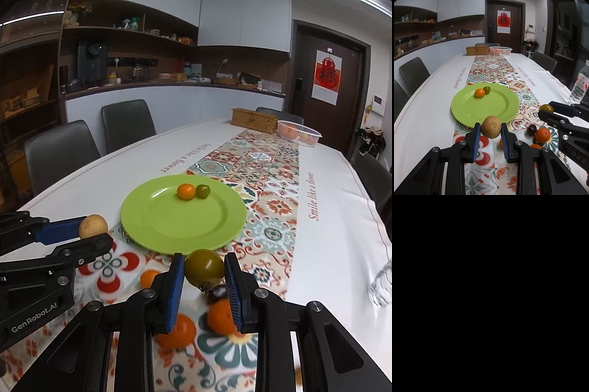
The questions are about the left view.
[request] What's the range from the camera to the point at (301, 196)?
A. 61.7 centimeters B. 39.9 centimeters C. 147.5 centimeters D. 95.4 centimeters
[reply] B
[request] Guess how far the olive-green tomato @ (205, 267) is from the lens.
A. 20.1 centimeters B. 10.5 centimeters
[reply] B
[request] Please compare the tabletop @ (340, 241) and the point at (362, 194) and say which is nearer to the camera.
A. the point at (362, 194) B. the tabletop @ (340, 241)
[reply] B
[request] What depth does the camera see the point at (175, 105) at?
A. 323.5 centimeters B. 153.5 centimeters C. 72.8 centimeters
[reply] B
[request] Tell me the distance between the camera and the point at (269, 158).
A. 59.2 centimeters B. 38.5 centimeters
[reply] A
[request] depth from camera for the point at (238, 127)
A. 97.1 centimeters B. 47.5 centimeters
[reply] A
